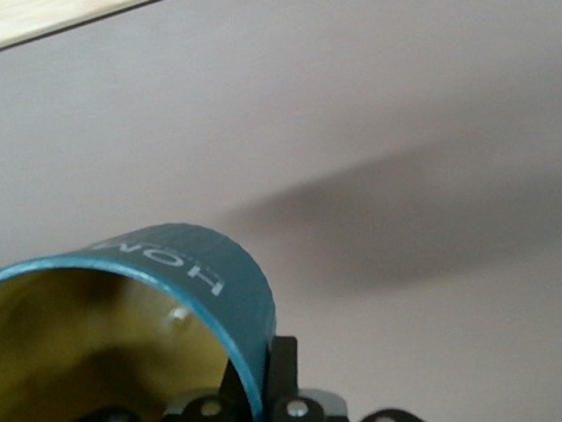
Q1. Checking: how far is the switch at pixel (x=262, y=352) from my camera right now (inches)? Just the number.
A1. Not found

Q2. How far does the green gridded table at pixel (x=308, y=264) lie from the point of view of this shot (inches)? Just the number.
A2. Not found

